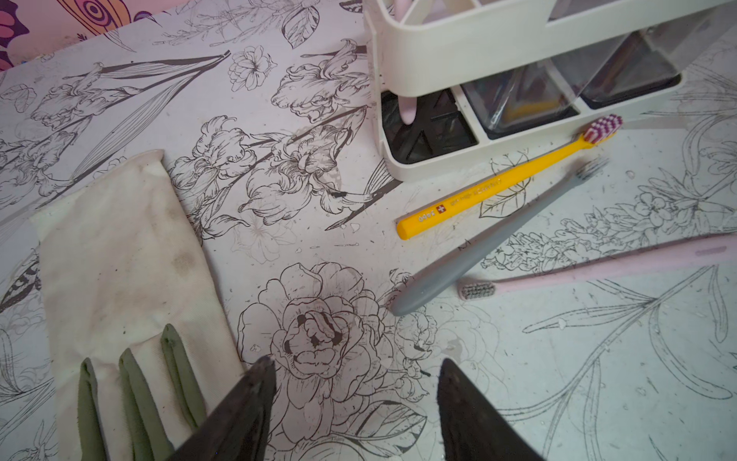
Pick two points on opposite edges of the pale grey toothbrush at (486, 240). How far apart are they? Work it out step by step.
True size ~ 17.5 cm
Endpoints: (392, 312), (591, 161)
Size in the image = sqrt((591 - 392)**2 + (312 - 161)**2) = 250 px
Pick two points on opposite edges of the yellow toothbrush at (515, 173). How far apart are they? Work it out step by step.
True size ~ 18.0 cm
Endpoints: (398, 234), (622, 119)
Size in the image = sqrt((622 - 398)**2 + (234 - 119)**2) = 252 px
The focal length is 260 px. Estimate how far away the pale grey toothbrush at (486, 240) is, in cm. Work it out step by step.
Distance from the camera = focal length * true size / size in the image = 260 * 17.5 / 250 = 18.2 cm
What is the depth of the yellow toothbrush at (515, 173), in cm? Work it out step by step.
Distance from the camera = focal length * true size / size in the image = 260 * 18.0 / 252 = 18.6 cm
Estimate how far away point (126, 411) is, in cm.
16.5
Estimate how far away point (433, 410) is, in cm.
15.6
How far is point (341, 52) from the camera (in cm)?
27.7
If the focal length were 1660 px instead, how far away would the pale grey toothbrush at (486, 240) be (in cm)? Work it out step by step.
Distance from the camera = focal length * true size / size in the image = 1660 * 17.5 / 250 = 116.2 cm
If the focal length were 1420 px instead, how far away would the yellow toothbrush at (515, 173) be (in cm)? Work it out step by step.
Distance from the camera = focal length * true size / size in the image = 1420 * 18.0 / 252 = 101.4 cm
